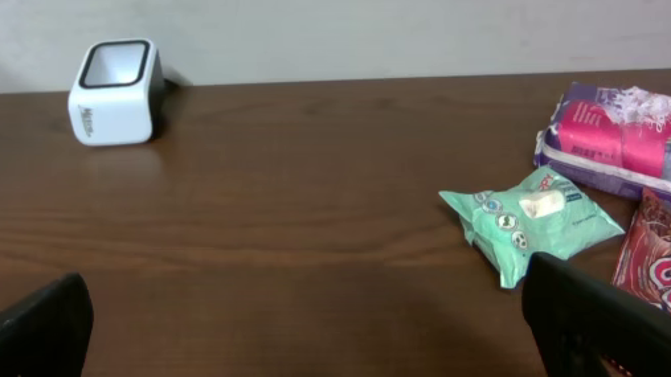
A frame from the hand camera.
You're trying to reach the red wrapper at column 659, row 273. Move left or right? right
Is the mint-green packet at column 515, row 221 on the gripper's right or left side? right
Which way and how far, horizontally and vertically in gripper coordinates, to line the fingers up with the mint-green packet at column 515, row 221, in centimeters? right: 15.3; down: 10.2
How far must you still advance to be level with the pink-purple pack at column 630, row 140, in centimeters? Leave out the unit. 25.2
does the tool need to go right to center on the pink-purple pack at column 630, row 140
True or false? True.
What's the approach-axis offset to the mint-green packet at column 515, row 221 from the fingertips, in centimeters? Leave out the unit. 18.0
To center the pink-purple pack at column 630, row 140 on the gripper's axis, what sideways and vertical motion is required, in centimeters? right: 27.6; down: 7.2
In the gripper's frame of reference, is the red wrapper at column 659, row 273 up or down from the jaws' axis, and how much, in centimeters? down: 12.3
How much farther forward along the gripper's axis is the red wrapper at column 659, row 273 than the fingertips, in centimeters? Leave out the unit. 15.0
